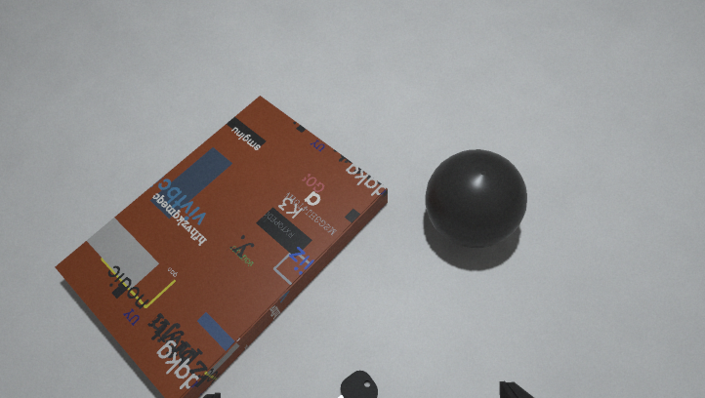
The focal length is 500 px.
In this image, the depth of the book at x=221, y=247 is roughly 34.9 cm.
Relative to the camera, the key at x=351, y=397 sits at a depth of 31.5 cm.
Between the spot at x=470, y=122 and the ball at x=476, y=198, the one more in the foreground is the ball at x=476, y=198.
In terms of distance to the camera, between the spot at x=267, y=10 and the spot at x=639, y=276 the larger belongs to the spot at x=267, y=10.
